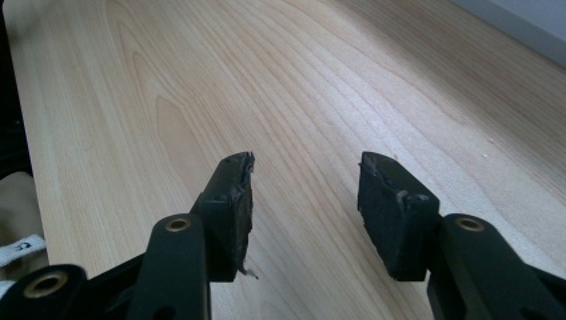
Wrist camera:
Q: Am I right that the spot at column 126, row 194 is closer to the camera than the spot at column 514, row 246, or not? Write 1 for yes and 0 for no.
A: 0
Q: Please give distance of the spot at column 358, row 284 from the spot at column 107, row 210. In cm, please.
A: 16.9 centimetres.
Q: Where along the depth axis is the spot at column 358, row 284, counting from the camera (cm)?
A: 13.1 centimetres.
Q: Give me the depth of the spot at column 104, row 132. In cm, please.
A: 22.2 centimetres.
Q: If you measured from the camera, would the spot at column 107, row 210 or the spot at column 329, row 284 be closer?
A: The spot at column 329, row 284.
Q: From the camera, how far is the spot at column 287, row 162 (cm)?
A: 16.1 centimetres.
